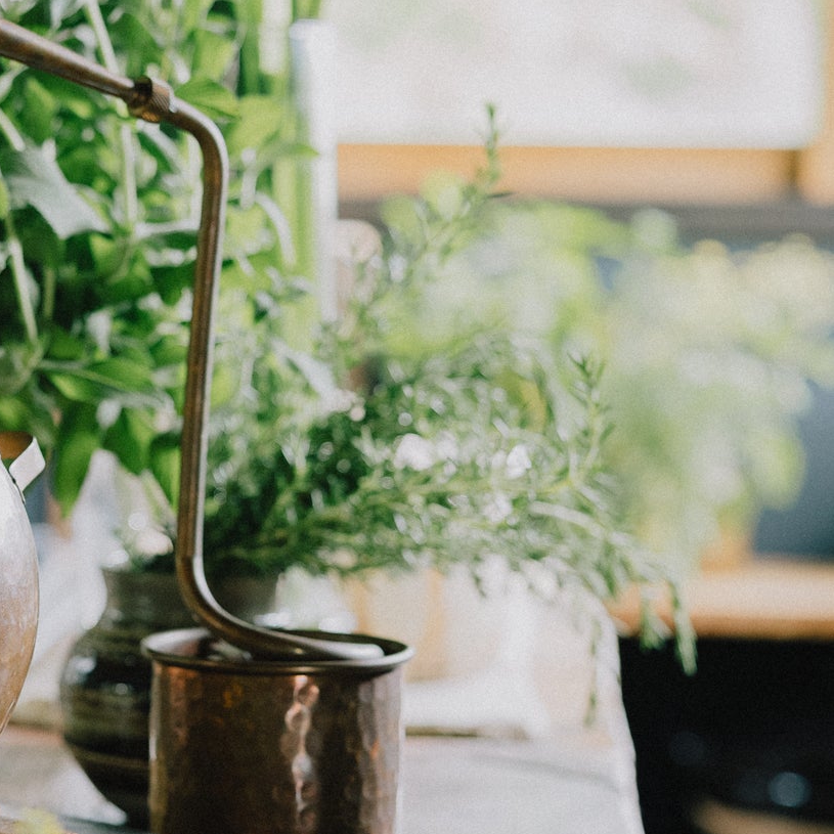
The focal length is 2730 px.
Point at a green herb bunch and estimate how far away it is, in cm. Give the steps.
Pixel: (438, 434)
Edge pixels: (274, 390), (668, 567)
Apparent size = sqrt((668 - 274)^2 + (567 - 390)^2) = 432 px
Physical size: about 20.8 cm
Depth = focal length * physical size / apparent size = 2730 * 20.8 / 432 = 131.4 cm
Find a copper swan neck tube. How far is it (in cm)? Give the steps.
Pixel: (202, 324)
Edge pixels: (12, 23), (290, 656)
Apparent size = sqrt((290 - 12)^2 + (656 - 23)^2) = 691 px
Physical size: about 29.9 cm
Depth = focal length * physical size / apparent size = 2730 * 29.9 / 691 = 118.1 cm
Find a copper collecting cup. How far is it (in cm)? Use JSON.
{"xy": [281, 780], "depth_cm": 116.5}
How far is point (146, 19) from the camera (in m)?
1.40
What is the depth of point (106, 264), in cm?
131.3
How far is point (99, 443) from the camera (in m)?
1.35
